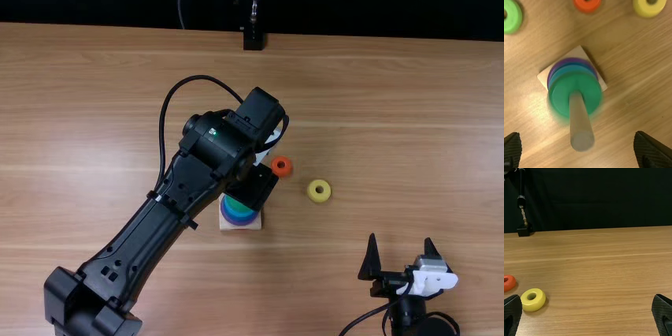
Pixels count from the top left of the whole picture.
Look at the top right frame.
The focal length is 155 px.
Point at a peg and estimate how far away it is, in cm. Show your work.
Location: (579, 121)
Opposite edges: (569, 122), (589, 121)
Span in the image = √((589 - 569)² + (122 - 121)²) = 20 px
Physical span ≈ 1.4 cm
Depth = focal length × physical span / span in the image = 155 × 1.4 / 20 = 10.8 cm
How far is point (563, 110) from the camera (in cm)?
16.8
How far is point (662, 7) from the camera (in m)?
0.23
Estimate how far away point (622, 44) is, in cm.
25.7
